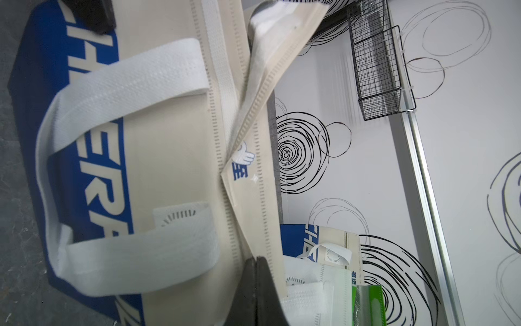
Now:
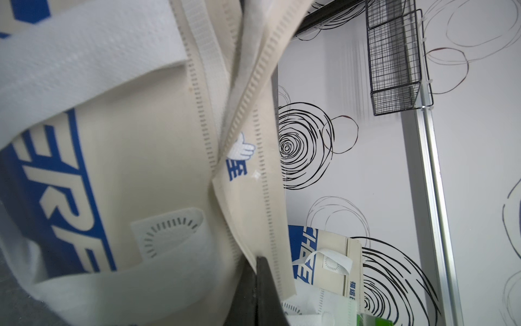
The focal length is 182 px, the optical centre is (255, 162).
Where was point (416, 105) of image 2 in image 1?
[401, 109]
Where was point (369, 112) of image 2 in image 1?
[359, 117]
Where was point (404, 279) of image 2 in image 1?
[404, 272]
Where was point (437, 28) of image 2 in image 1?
[414, 40]
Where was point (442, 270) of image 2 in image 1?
[438, 262]
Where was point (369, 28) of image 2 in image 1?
[354, 43]
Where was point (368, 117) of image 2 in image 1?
[359, 122]
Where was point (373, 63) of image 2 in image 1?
[360, 74]
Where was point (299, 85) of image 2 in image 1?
[295, 96]
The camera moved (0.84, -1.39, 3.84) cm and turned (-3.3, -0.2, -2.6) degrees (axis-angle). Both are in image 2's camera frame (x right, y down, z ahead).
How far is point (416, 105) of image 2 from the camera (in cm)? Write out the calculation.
Match in image 1: (401, 109)
Lens distortion: small
With the camera's turn undone = (401, 109) rotated by (3.3, 0.2, 2.6) degrees = (407, 104)
Parallax in x = 407 − 416 = -9 px, too small to triangulate
Estimated depth ≈ 46.9 cm
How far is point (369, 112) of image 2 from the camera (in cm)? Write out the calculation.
Match in image 1: (359, 117)
Lens distortion: small
With the camera's turn undone = (359, 117) rotated by (3.3, 0.2, 2.6) degrees = (364, 111)
Parallax in x = 364 − 369 = -5 px, too small to triangulate
Estimated depth ≈ 57.4 cm
